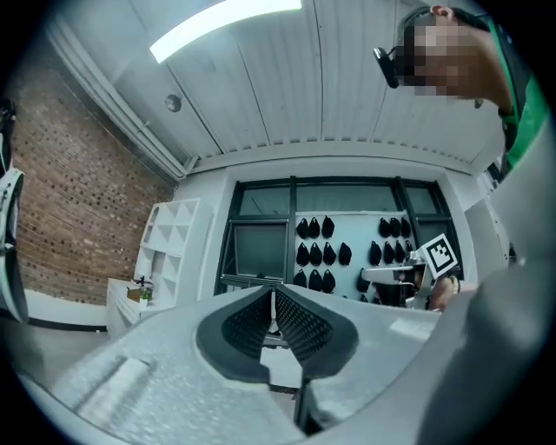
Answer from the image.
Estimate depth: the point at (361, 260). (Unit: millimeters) 1362 millimeters
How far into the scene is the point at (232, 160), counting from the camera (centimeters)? 189.7 centimeters
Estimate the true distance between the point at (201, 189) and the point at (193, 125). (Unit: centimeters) 97.4 centimeters
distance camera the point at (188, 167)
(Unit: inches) 73.9 inches
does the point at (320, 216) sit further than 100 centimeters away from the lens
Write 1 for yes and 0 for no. 1
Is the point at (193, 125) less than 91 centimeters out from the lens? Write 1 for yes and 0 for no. 0
